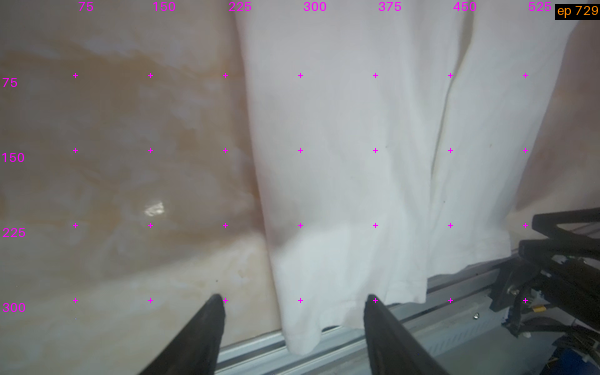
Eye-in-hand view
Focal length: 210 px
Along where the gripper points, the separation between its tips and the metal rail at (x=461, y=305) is 4 inches.
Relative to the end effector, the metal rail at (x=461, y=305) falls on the right.
